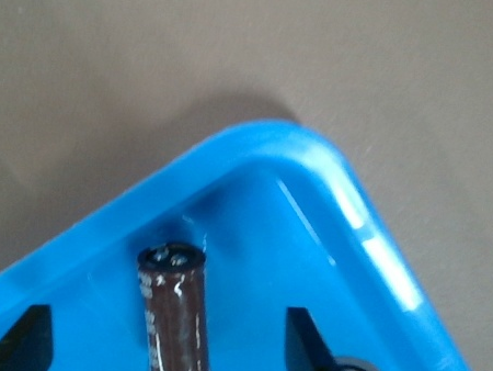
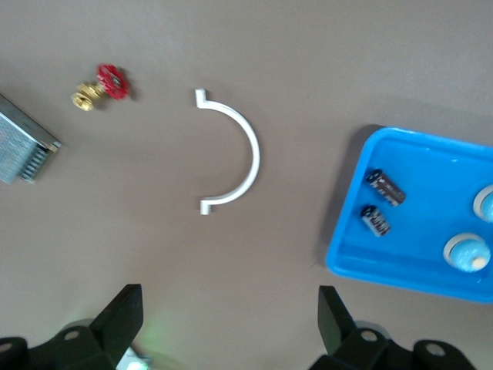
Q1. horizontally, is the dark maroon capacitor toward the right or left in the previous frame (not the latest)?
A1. left

